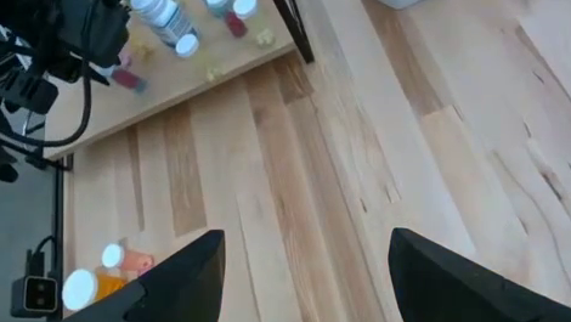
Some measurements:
Question: Distance, the surface at (180,35) to the surface at (249,298)? Answer in a sentence.
Answer: A straight line from the surface at (180,35) to the surface at (249,298) would be 0.33 m long.

Question: How far away from the viewer does the surface at (311,34) sit? Answer in a sentence.
Answer: Seen from the camera, the surface at (311,34) lies at a depth of 0.52 m.

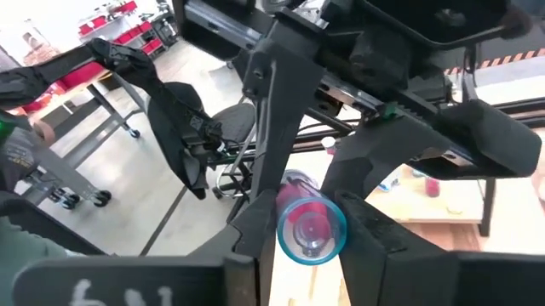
Question: Distance, the surface at (77,116) to the surface at (280,166)? Answer in a sentence.
Answer: A straight line from the surface at (77,116) to the surface at (280,166) would be 3.91 m long.

Question: How far away from the viewer does the surface at (77,116) sit? Answer in a sentence.
Answer: Seen from the camera, the surface at (77,116) lies at a depth of 3.20 m.

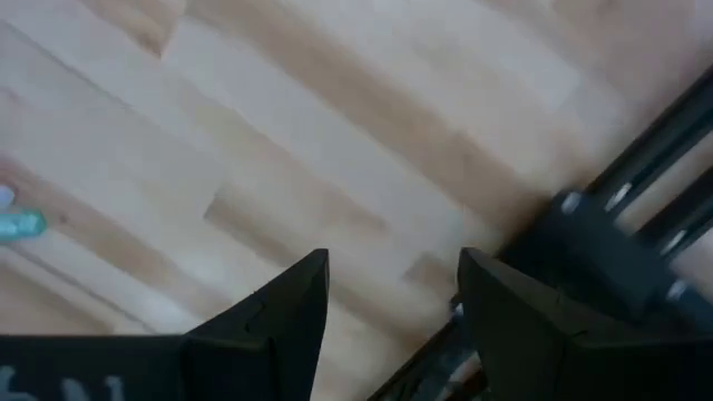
Question: Distance, the surface at (134,264) to the surface at (311,274)? Answer in a sentence.
Answer: A straight line from the surface at (134,264) to the surface at (311,274) would be 0.28 m long.

Question: How far away from the viewer does the surface at (655,55) sit? Answer in a sentence.
Answer: Seen from the camera, the surface at (655,55) lies at a depth of 0.23 m.

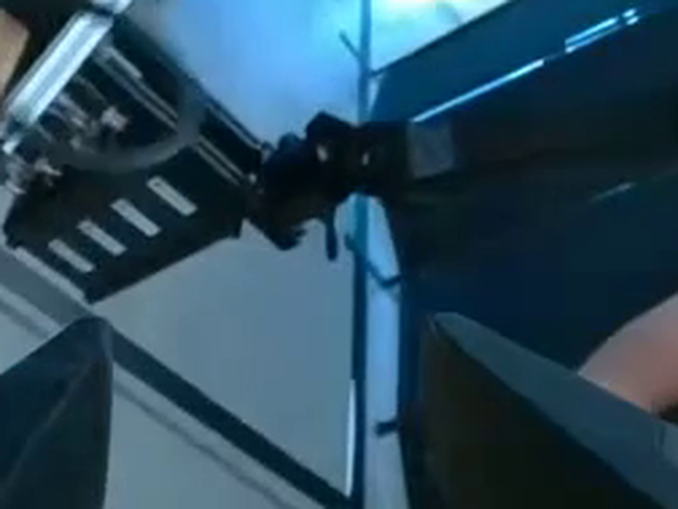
Question: Distance, the surface at (189,200) to the surface at (103,424)? Answer in a sentence.
Answer: A straight line from the surface at (189,200) to the surface at (103,424) would be 0.61 m long.

Question: How far away from the viewer does the surface at (348,138) sit? Answer in a sentence.
Answer: Seen from the camera, the surface at (348,138) lies at a depth of 0.72 m.

